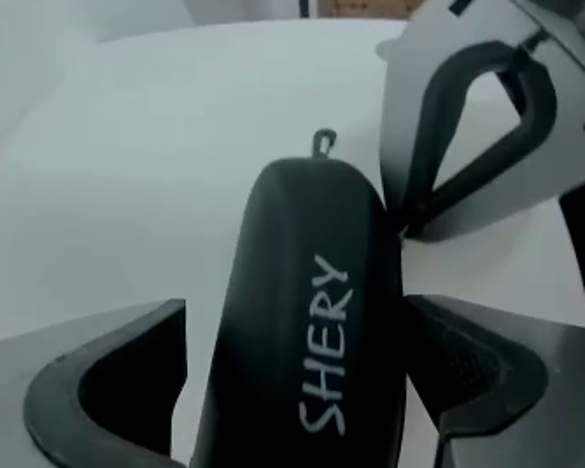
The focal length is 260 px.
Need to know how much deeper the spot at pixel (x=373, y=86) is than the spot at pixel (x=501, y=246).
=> 6.9 cm
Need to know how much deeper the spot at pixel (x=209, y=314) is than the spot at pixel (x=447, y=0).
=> 8.2 cm
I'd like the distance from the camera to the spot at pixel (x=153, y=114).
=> 22.1 cm
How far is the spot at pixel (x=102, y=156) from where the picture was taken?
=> 20.3 cm
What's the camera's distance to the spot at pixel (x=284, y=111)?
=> 20.3 cm
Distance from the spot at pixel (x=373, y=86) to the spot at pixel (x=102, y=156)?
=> 25.4 cm
